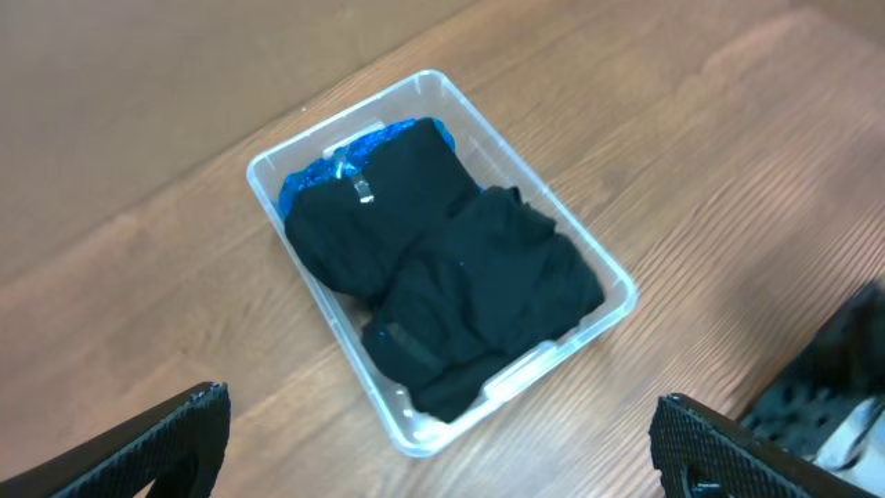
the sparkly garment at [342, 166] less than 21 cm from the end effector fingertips no
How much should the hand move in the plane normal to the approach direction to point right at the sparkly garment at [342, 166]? 11.5 cm to the left / 6.6 cm down
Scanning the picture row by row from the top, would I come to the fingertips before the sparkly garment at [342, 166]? no
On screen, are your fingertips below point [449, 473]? no
